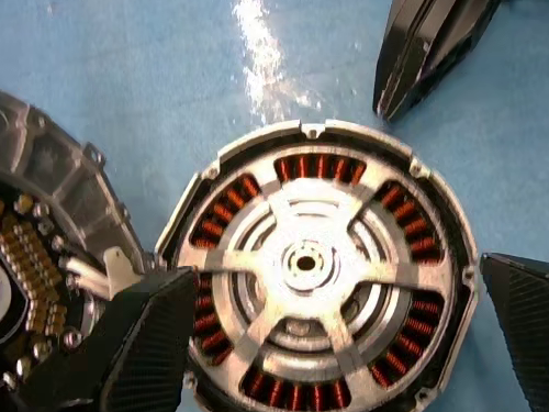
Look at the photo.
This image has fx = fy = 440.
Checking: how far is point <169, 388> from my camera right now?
0.08 m or so.
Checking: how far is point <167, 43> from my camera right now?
0.19 m or so.
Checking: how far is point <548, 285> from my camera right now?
0.08 m or so.
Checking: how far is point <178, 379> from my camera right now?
0.09 m or so.
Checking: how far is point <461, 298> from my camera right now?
0.12 m or so.
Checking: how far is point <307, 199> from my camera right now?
0.13 m or so.
